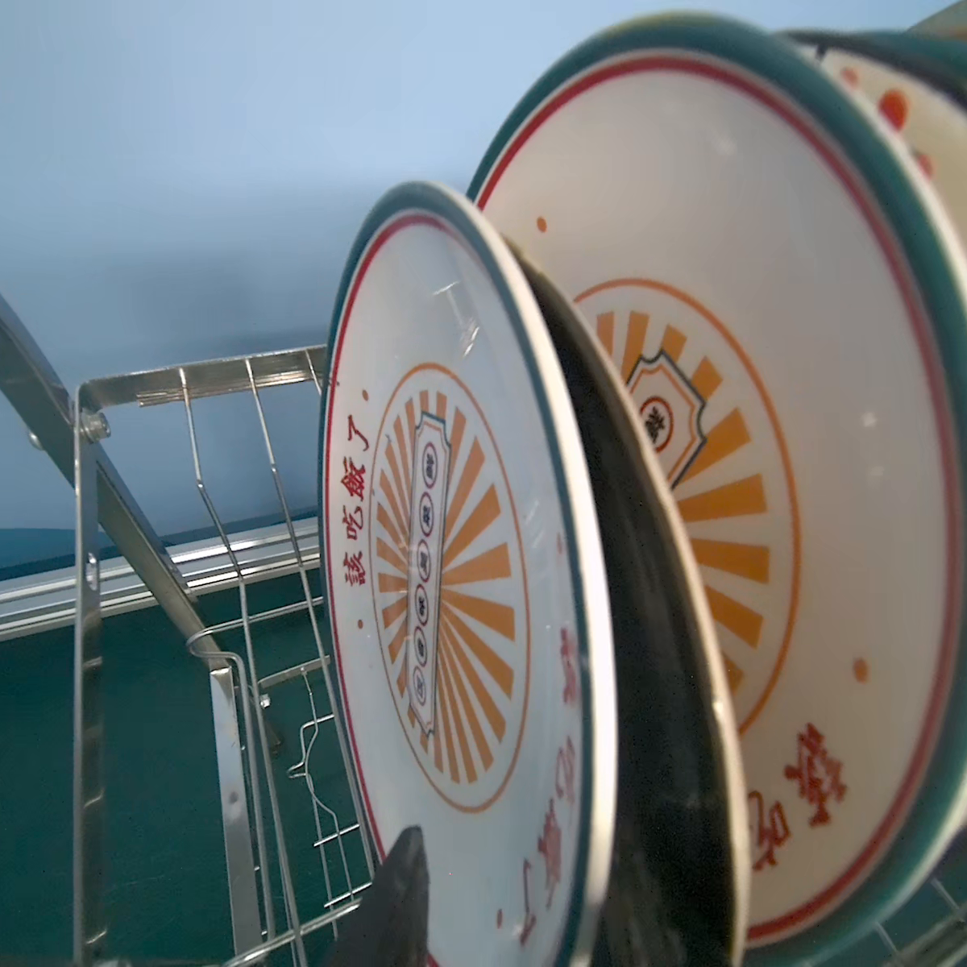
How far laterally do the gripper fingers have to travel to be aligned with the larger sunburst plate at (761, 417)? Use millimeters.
Right by 43 millimeters.

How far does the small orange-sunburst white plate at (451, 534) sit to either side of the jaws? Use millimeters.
Left by 17 millimeters.

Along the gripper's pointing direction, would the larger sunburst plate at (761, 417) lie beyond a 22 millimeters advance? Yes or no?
Yes.

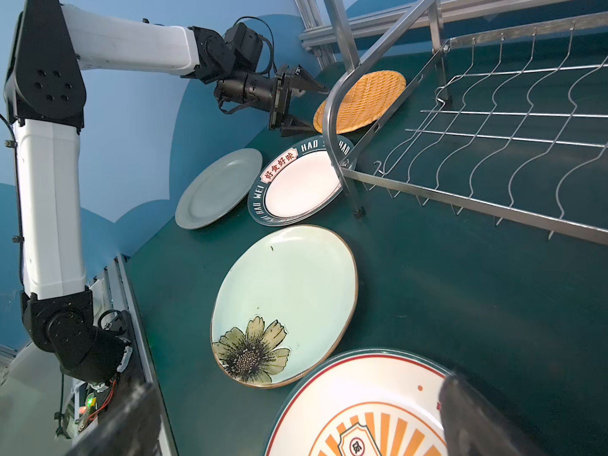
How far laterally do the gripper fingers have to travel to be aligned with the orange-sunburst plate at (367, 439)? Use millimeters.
Right by 61 millimeters.

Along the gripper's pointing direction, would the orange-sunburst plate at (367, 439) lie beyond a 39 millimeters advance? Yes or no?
Yes.

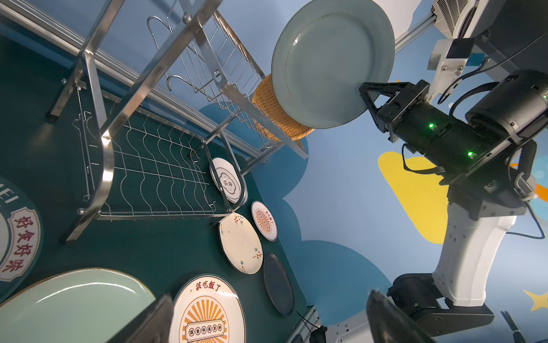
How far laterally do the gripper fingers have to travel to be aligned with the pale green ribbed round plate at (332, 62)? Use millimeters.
Right by 114 millimeters.

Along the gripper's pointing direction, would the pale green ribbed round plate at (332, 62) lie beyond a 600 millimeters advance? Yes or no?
No.

